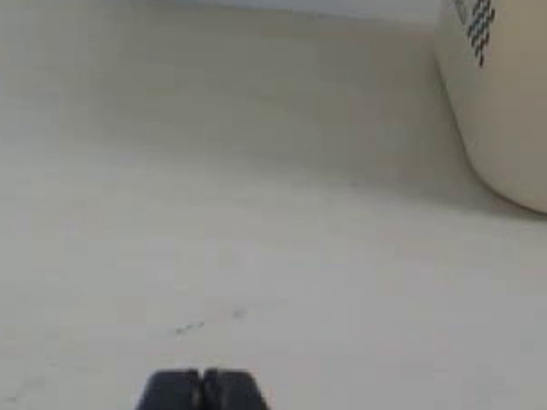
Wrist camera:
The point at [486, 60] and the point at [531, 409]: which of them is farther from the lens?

the point at [486, 60]

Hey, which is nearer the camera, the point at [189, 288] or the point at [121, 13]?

the point at [189, 288]

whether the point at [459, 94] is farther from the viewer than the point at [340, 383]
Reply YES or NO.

YES

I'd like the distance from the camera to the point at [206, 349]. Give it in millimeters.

about 374 millimetres

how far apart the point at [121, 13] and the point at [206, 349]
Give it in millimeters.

about 347 millimetres

